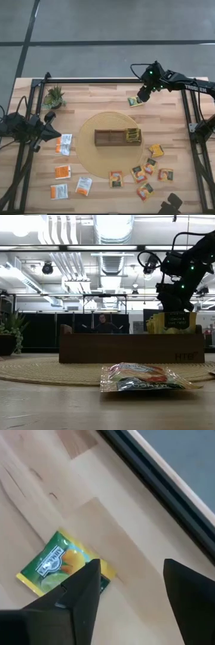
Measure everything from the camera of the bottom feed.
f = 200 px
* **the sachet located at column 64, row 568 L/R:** Left
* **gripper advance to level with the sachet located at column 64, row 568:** 75 millimeters
